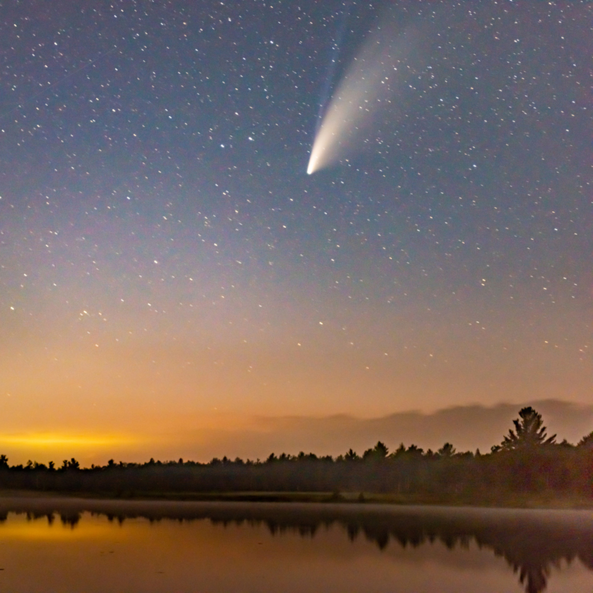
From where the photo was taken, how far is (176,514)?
6681 cm

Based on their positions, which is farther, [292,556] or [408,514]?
[408,514]

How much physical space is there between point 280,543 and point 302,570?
418 inches

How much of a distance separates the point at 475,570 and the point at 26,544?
69.0ft

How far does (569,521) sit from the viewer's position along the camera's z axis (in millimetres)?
61562

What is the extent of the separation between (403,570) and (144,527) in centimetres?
2534

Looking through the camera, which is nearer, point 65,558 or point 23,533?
point 65,558

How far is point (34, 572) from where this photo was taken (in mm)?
24234

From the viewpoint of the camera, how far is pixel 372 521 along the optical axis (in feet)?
188

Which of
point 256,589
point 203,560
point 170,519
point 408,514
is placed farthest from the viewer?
point 408,514

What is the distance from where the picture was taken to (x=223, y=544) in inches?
1379

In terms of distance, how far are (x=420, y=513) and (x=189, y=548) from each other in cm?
4917

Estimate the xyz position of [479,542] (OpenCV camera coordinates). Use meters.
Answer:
(9.63, 12.98, 38.16)

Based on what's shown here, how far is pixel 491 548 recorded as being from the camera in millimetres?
34656

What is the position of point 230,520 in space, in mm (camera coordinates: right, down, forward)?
(-5170, 17420, 56312)

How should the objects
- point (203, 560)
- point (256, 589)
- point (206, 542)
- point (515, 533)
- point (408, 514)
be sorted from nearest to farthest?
point (256, 589), point (203, 560), point (206, 542), point (515, 533), point (408, 514)

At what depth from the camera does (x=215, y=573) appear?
80.5 feet

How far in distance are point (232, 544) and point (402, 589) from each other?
1494cm

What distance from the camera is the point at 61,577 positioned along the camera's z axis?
77.0 ft

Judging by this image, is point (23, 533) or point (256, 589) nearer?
point (256, 589)

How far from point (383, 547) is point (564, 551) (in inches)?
324

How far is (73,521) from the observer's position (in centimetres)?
5338

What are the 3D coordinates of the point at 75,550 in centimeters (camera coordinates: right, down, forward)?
(-977, 1120, 3197)
